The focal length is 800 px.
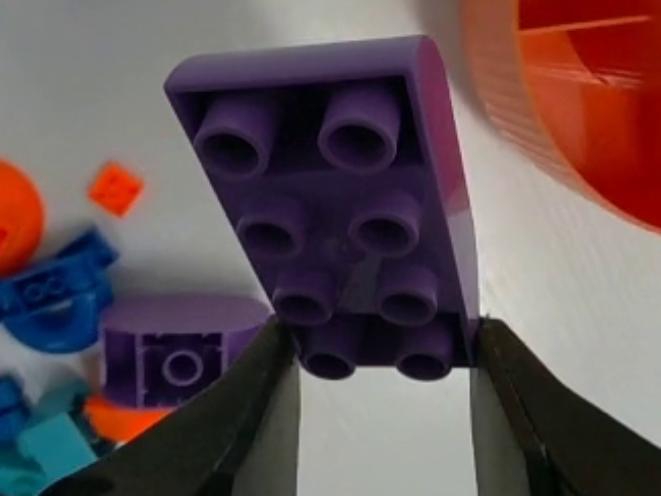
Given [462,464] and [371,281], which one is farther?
[462,464]

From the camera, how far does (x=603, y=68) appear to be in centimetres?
27.8

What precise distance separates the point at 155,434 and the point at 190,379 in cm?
21.0

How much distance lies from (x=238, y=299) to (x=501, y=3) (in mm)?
159

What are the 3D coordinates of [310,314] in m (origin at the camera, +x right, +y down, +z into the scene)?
(-0.003, 0.010, 0.124)

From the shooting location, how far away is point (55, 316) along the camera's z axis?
317 millimetres

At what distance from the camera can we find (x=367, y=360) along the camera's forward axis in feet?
0.427

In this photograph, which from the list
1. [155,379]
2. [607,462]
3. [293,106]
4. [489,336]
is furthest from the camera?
[155,379]

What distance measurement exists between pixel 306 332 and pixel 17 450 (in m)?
0.247

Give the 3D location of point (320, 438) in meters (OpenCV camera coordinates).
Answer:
(-0.004, 0.082, 0.354)

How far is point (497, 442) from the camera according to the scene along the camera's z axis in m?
0.110

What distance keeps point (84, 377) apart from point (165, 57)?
5.24 inches

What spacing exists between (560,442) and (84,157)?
0.861 ft

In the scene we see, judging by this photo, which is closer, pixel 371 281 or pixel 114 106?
pixel 371 281

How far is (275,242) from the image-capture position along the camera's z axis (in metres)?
0.113

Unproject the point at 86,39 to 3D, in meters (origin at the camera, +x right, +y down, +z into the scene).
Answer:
(-0.090, -0.077, 0.301)

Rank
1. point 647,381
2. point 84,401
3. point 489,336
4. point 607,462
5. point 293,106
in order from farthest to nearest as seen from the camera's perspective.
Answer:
1. point 647,381
2. point 84,401
3. point 489,336
4. point 293,106
5. point 607,462

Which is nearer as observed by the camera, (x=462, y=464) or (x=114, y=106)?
(x=114, y=106)

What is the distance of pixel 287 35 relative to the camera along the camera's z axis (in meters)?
0.307

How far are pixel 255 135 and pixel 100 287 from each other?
23.1 cm

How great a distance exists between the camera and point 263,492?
100 millimetres

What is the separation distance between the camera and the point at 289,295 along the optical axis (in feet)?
0.405

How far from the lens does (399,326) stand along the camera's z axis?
0.127m
